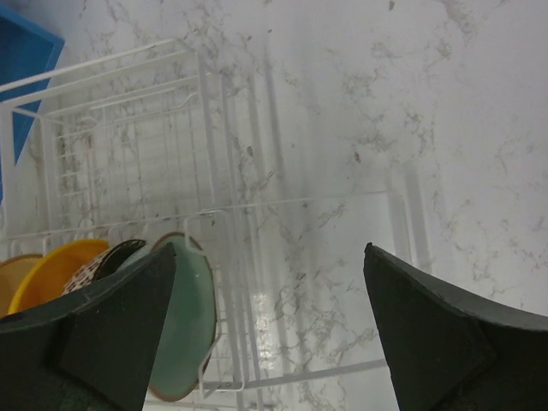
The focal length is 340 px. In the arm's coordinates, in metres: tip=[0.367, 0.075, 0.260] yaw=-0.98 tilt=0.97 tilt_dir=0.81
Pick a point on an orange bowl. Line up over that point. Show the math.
Orange bowl: pixel (44, 282)
Spot straight below the gripper: (332, 238)
Offset right in the picture ≈ -0.188 m
Offset up in the picture ≈ -0.028 m
Picture right, in the arm's axes = (cos(yaw), sin(yaw)) = (cos(-0.98), sin(-0.98)) = (0.557, -0.830)
Picture up, in the arm's axes = (-sin(yaw), cos(yaw)) = (0.830, 0.557)
Move = offset right × picture right + offset up × picture up = -0.188 × (0.557, -0.830) + (-0.028) × (0.830, 0.557) = (-0.128, 0.140) m
Goal = tip + move = (0.367, 0.075) + (-0.128, 0.140) = (0.239, 0.215) m
Distance to move = √((-0.128)² + 0.140²) = 0.190 m
Lined up to begin with (within 0.02 m)? 0.190 ≥ 0.02, so no
